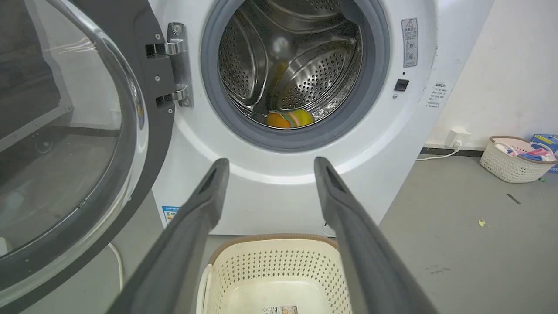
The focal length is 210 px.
Measured from the camera, the farther of the spot at (126, 129) and the spot at (463, 153) is the spot at (463, 153).
Relative to the camera, the spot at (244, 136) sits at a depth of 47.6 centimeters.
In terms of distance to the camera, between the spot at (48, 199) and the spot at (376, 163) the larger belongs to the spot at (376, 163).
The spot at (281, 198) is at a depth of 55.5 centimeters.
